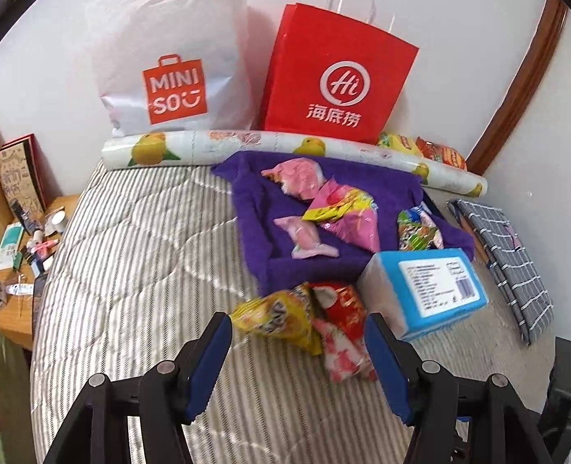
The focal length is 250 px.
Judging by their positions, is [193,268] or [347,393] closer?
[347,393]

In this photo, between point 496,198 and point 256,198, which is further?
point 496,198

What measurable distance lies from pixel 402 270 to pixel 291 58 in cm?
33.2

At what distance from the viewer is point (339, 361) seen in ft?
0.620

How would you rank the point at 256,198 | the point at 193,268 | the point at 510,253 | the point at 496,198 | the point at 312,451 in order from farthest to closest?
the point at 496,198 → the point at 510,253 → the point at 256,198 → the point at 193,268 → the point at 312,451

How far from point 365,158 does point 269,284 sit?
0.300 meters

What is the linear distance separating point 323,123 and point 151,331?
40.6 cm

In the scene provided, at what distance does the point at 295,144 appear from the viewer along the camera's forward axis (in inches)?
14.83

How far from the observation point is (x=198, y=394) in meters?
0.067

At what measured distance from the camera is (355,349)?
0.662 ft

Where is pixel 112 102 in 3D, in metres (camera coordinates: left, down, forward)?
(0.263, -0.202, 0.280)

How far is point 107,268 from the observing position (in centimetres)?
22.9

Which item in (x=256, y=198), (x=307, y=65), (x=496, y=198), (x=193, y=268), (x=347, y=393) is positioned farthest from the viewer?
(x=496, y=198)

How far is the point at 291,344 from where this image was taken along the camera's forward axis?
8.67 inches

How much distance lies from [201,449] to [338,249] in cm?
26.3

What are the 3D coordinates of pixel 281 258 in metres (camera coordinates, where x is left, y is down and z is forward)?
(0.004, 0.025, 0.238)

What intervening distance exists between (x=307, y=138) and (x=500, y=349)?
0.455 metres

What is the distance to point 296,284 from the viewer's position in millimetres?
241

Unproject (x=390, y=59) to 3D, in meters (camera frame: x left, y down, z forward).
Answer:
(-0.170, -0.296, 0.326)

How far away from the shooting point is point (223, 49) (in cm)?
26.8

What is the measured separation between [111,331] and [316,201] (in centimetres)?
28.0

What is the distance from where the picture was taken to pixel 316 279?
0.248 metres

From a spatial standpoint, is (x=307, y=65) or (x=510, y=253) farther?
(x=510, y=253)
